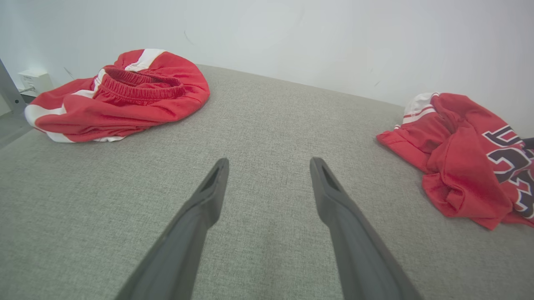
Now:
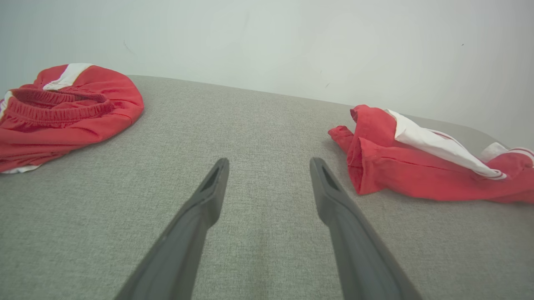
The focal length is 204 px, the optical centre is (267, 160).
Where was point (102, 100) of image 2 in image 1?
[176, 83]
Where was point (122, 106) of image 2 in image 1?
[193, 90]
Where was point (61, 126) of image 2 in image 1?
[144, 103]
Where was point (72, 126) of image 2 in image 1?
[153, 105]
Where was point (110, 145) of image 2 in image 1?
[183, 125]
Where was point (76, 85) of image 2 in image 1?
[151, 68]
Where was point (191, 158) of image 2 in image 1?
[255, 144]
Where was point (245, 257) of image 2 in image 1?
[308, 240]
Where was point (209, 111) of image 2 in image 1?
[267, 102]
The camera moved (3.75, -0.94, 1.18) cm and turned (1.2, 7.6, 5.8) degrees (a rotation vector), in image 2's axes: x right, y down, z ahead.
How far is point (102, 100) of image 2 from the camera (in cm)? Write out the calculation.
In image 1: (176, 83)
Lens distortion: too large to triangulate
Estimated depth ≈ 25.8 cm
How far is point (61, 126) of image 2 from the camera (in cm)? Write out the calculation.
In image 1: (144, 103)
Lens distortion: too large to triangulate
Estimated depth ≈ 21.0 cm
